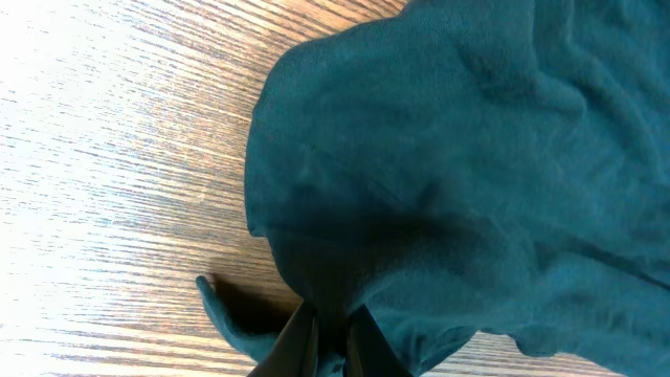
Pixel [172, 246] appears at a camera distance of 124 millimetres.
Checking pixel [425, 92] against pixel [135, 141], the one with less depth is pixel [135, 141].
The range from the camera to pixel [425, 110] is 138 millimetres.
